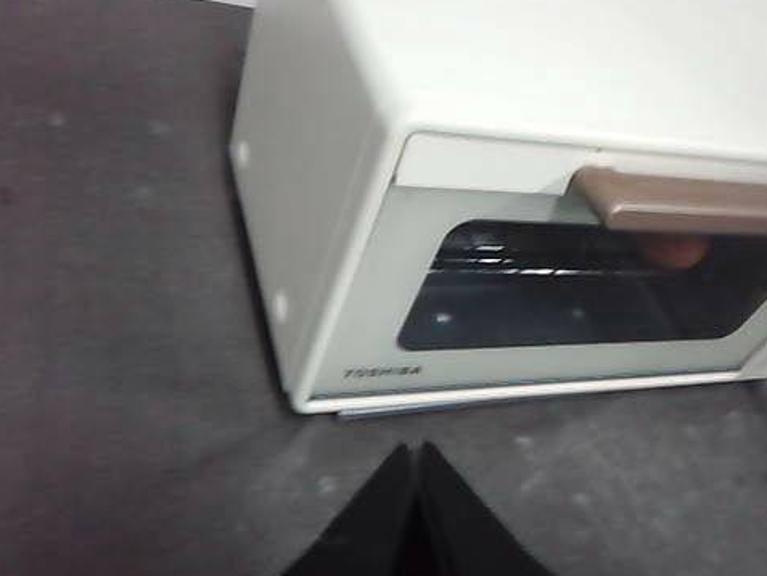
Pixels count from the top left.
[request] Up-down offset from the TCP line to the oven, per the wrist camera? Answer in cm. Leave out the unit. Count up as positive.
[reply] +2.8
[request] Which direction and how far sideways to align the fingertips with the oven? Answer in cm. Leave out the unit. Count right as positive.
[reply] +4.1
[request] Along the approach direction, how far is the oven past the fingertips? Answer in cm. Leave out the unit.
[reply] 16.0
